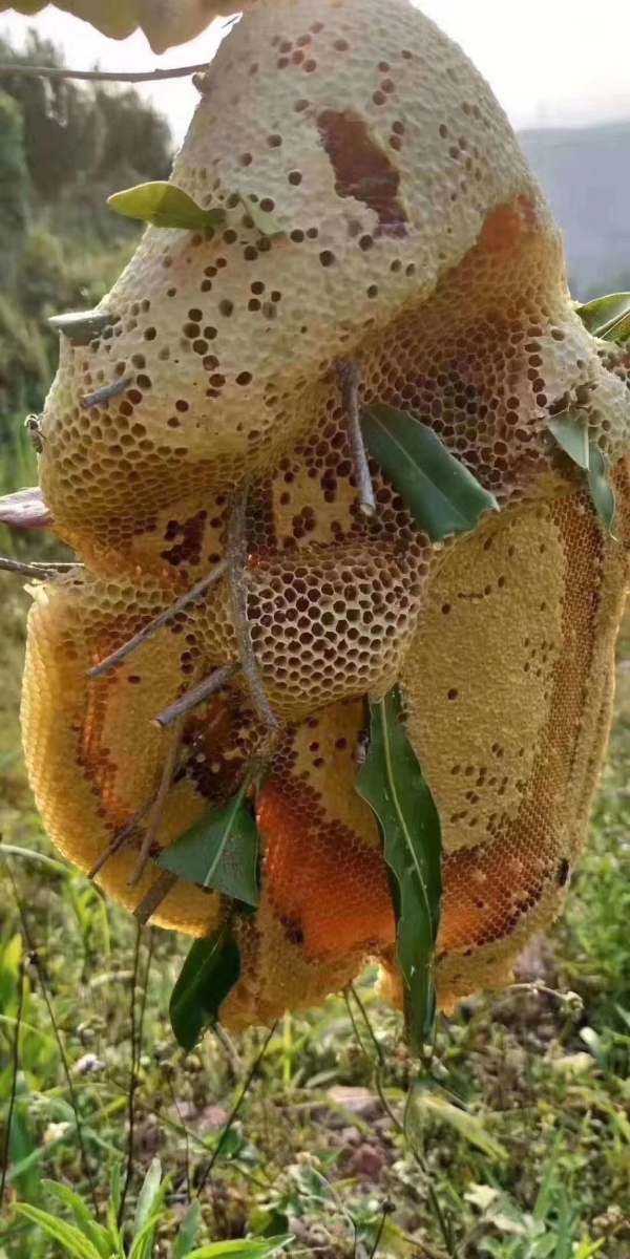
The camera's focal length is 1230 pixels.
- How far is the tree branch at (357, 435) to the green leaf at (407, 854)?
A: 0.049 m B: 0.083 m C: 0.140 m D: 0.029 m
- C
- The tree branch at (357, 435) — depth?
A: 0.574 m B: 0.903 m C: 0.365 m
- C
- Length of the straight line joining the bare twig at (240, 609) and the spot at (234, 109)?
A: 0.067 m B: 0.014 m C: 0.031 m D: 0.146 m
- D
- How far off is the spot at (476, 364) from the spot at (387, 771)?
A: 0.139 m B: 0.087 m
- A
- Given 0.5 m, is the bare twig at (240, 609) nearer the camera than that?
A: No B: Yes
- B
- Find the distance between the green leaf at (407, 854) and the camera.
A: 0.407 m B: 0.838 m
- A
